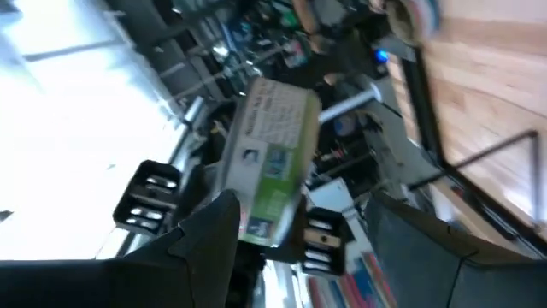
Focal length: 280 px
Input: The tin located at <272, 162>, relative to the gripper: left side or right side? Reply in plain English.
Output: To grasp the tin located at <272, 162>, the jaws have to slide left.
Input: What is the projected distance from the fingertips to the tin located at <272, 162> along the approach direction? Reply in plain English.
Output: Along where the gripper points, the separation between its tips and the tin located at <272, 162> is 0.027 meters.
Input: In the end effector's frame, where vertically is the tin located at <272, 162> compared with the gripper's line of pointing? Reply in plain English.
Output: In the gripper's frame, the tin located at <272, 162> sits relative to its pointing line, up or down, at 0.007 meters up.
